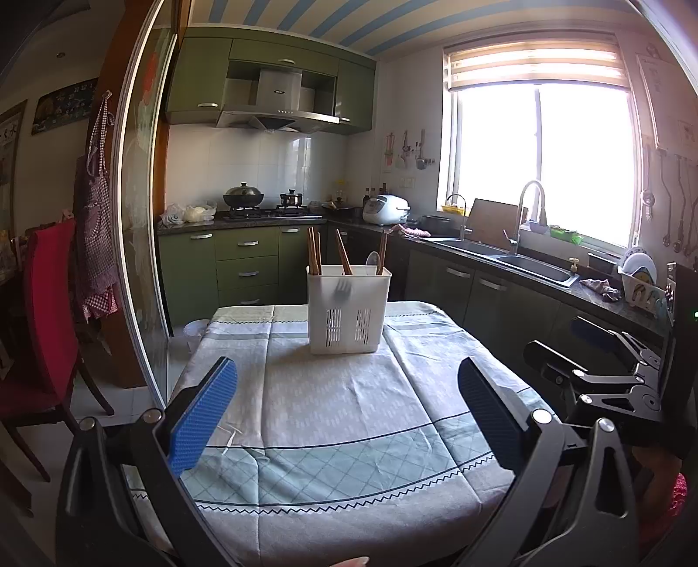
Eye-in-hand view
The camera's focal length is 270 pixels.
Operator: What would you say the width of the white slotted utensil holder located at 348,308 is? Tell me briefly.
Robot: Probably around 13.5 cm.
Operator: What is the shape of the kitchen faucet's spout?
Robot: The spout of the faucet is curved in an arch.
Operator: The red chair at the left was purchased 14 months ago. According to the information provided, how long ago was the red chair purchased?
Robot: 14 months ago
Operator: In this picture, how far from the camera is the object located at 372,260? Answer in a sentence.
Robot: The depth is 49.9 cm.
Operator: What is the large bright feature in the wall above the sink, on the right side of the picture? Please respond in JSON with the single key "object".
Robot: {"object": "window"}
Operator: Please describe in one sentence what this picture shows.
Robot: The picture shows a kitchen with green cabinets, viewed past the jaws of grippers, with a cloth-covered table in front holding a white container of utensils.
